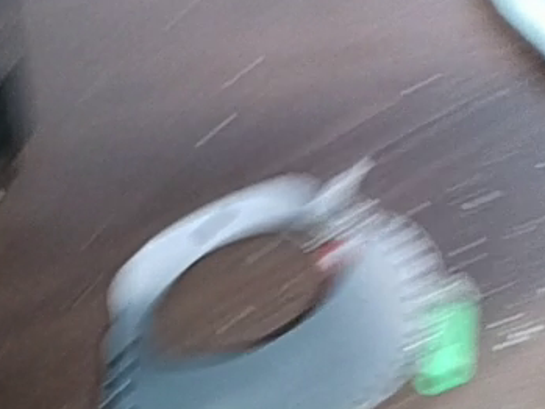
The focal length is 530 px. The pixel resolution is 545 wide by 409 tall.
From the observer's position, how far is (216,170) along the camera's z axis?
269mm

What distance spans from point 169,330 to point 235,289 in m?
0.037

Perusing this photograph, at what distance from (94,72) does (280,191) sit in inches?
4.81

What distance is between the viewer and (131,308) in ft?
0.720

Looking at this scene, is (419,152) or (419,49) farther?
(419,49)

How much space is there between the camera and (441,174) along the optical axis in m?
0.324

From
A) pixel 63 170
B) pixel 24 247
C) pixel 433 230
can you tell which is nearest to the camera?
pixel 24 247

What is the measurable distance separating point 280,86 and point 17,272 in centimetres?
18.5

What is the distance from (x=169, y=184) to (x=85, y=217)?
0.045 metres

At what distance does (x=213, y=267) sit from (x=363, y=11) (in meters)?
0.247

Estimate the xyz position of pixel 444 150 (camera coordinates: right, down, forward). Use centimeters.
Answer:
(11.4, -3.7, 33.6)

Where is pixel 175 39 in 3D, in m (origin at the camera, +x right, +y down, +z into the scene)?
(-0.057, -0.101, 0.307)

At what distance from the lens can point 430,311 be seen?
26.9 cm

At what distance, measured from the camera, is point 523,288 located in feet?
0.999

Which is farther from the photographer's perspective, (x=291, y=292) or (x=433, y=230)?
(x=433, y=230)

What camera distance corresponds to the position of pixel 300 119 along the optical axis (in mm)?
306

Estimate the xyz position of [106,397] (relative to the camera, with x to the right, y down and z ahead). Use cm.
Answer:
(-6.8, 7.9, 19.8)

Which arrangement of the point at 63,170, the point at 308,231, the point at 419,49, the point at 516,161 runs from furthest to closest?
the point at 419,49 > the point at 516,161 > the point at 308,231 > the point at 63,170

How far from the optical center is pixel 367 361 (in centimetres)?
24.0

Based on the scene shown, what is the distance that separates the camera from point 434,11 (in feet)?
1.386

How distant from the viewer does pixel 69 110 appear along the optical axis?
0.851 ft

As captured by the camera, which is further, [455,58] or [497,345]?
[455,58]

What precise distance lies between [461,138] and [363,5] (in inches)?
5.07
